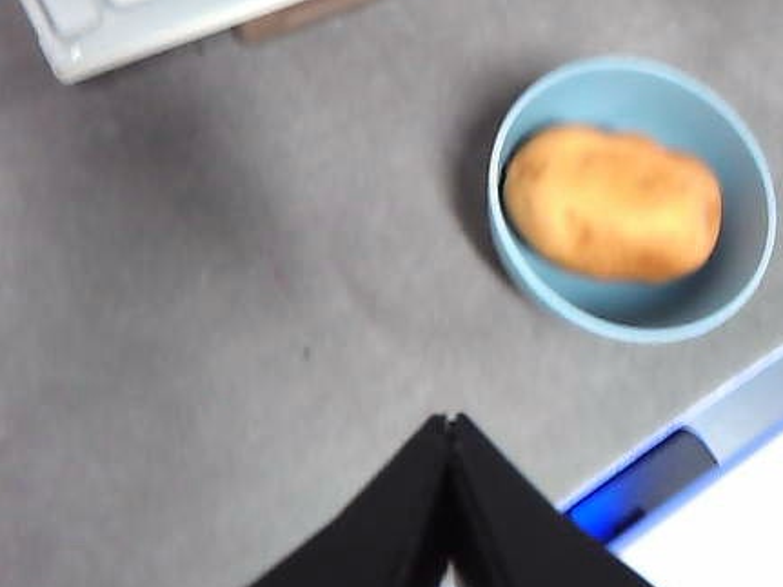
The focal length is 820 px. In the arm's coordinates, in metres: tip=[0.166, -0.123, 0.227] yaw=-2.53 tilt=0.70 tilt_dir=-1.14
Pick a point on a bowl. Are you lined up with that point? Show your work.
Bowl: at (625, 308)
Where the gripper would land if lowered vertically: (367, 526)
Offset right in the image ≈ 0.108 m
Offset up in the image ≈ 0.090 m
Image right, in the arm's axes = (cos(yaw), sin(yaw)) = (cos(-2.53), sin(-2.53)) = (-0.819, -0.574)
Image up, in the arm's axes = (-sin(yaw), cos(yaw)) = (0.574, -0.819)
Move = offset right * image right + offset up * image up = 0.108 * (-0.819, -0.574) + 0.090 * (0.574, -0.819) = (-0.037, -0.136) m
Goal = tip + move = (0.166, -0.123) + (-0.037, -0.136) = (0.129, -0.259) m
Distance to move = sqrt((-0.037)^2 + (-0.136)^2) = 0.141 m
Lined up (within 0.02 m)? 0.141 >= 0.02, so no
